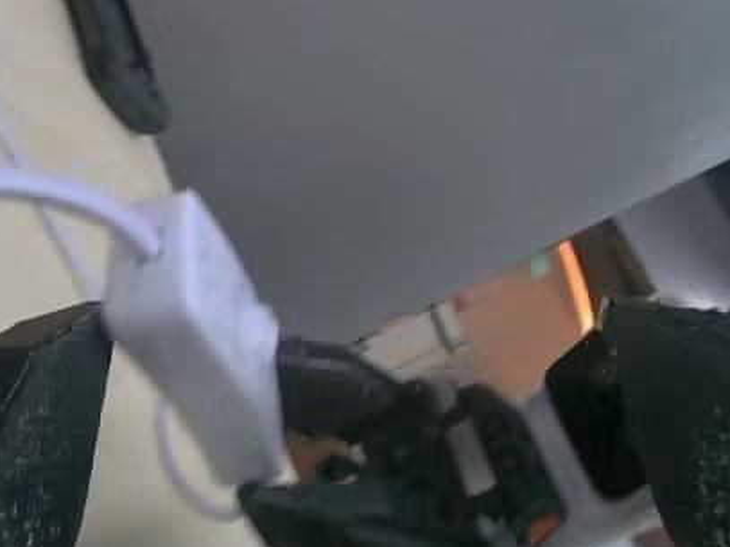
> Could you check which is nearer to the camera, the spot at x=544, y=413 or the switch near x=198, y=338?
The switch near x=198, y=338
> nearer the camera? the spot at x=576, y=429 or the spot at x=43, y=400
The spot at x=43, y=400
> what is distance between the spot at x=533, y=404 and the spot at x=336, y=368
Approx. 67 millimetres
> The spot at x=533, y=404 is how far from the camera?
Approx. 221 millimetres
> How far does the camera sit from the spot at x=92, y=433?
Approx. 88 millimetres
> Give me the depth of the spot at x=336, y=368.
Approx. 192 millimetres
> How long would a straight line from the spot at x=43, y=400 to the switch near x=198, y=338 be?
Approx. 26 millimetres
